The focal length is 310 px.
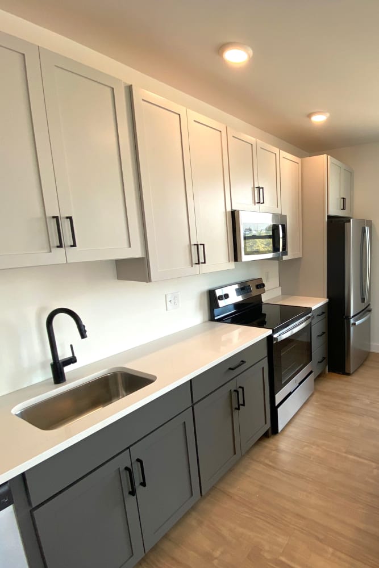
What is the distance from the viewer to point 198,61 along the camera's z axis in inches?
69.9

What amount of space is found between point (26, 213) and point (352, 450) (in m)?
2.52

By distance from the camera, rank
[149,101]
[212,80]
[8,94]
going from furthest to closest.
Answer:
[212,80] > [149,101] > [8,94]

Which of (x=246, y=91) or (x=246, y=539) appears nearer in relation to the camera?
(x=246, y=539)

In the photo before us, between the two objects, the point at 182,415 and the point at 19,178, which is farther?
the point at 182,415

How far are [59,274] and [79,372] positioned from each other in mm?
540

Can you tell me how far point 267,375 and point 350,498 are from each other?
0.83 metres

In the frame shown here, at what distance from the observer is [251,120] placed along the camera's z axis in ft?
9.16

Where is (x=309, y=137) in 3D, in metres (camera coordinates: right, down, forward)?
(1.30, -1.60, 3.35)

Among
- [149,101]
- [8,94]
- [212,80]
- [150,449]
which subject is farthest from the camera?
[212,80]

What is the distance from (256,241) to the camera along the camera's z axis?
8.31 feet

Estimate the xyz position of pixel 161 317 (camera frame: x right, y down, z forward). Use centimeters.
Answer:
(-20, 24, 221)

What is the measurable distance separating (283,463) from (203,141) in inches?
88.0

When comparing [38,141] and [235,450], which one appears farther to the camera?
[235,450]

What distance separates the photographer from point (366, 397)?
9.46 ft

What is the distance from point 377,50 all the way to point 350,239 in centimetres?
172

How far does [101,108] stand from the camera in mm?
1478

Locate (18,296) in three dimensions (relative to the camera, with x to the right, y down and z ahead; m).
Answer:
(-0.82, 0.06, 1.48)

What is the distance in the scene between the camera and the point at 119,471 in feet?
4.19

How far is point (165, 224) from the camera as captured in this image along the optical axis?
1.82 meters

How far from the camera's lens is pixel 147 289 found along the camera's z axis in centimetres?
211

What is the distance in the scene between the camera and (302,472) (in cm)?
203

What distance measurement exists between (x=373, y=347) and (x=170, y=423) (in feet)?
11.4
